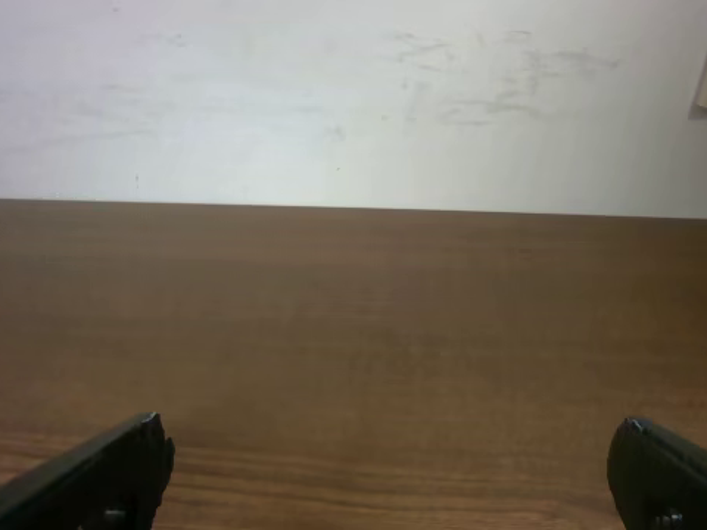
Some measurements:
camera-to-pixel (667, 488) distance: 0.073 m
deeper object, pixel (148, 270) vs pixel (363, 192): pixel (363, 192)
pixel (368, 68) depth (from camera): 0.547 m
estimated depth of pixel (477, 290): 0.454 m
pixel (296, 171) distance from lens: 0.617 m
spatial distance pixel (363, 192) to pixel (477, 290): 0.231 m
